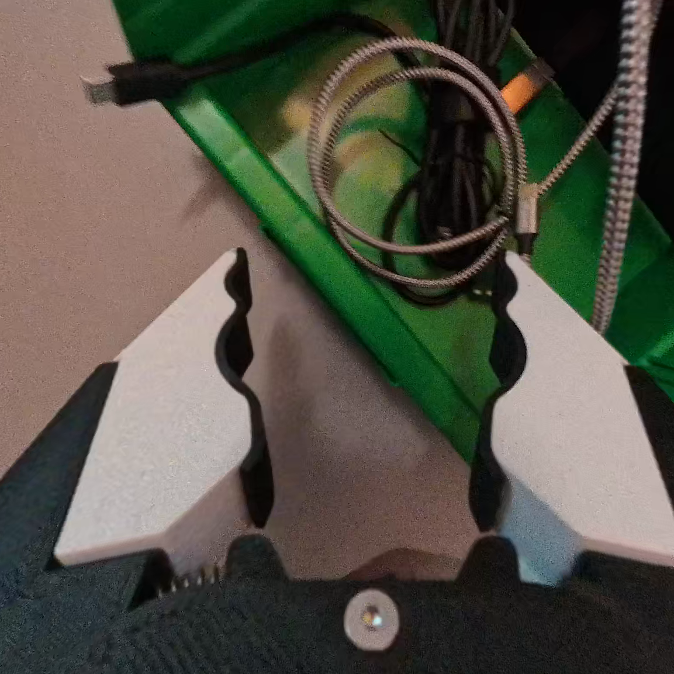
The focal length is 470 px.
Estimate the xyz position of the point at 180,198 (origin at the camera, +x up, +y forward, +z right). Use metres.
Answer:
(0.064, 0.213, -0.069)

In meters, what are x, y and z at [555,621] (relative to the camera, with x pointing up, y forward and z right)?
(-0.029, 0.051, 0.023)

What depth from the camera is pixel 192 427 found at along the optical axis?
7.9 cm

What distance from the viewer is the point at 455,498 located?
0.797 feet

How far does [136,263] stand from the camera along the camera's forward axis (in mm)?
217

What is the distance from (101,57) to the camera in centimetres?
20.1

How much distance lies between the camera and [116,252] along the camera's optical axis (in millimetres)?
216

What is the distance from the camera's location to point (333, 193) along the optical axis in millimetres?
214

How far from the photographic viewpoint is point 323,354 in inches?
8.99

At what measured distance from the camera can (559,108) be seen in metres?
0.21

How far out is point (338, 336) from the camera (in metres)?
0.23

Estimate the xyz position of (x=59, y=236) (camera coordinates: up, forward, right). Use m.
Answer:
(0.046, 0.214, -0.120)
